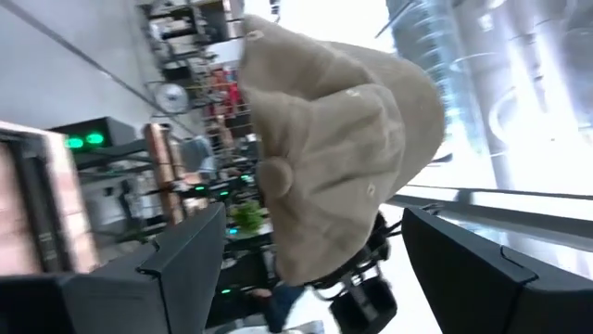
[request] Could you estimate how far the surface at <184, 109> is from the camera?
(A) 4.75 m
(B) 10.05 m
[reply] A
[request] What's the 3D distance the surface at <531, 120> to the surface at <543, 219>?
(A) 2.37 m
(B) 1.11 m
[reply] B
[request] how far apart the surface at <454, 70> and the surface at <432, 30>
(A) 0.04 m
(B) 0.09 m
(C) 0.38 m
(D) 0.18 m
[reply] C
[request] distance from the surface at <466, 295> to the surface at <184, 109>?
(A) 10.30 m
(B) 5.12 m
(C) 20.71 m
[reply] B
